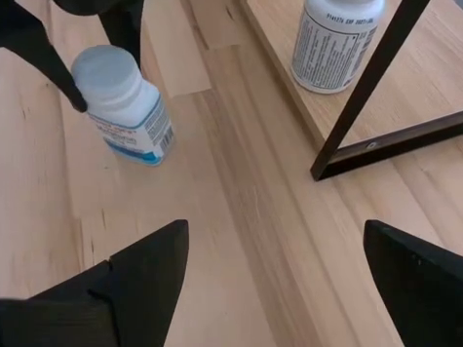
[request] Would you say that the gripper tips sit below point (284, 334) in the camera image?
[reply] No.
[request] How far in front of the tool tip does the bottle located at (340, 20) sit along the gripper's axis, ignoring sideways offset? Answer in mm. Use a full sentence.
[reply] For the fingertips to be even with the bottle located at (340, 20), the arm must advance 116 mm.
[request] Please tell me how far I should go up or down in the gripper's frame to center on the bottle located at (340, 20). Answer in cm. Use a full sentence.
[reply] For the arm to point straight at the bottle located at (340, 20), its up/down shift in the gripper's own frame is 7.8 cm up.
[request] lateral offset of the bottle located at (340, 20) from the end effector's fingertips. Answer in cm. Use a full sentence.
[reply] The side offset from the fingertips to the bottle located at (340, 20) works out to 4.4 cm right.
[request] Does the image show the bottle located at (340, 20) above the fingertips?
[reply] Yes.
